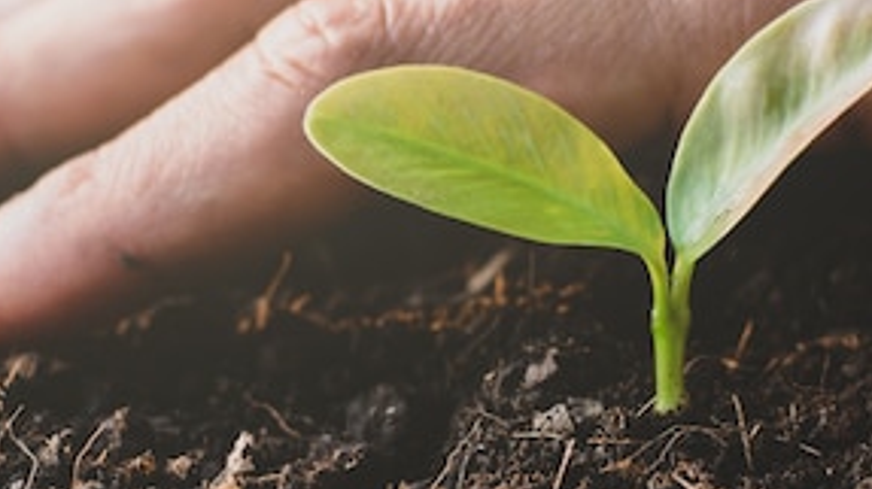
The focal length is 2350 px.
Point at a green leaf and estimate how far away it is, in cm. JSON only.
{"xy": [484, 156], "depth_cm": 22.6}
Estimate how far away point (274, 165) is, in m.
0.26
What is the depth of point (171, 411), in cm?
25.5
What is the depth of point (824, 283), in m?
0.26
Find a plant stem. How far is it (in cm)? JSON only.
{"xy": [669, 335], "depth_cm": 23.4}
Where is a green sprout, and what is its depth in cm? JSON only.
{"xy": [584, 180], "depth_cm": 22.7}
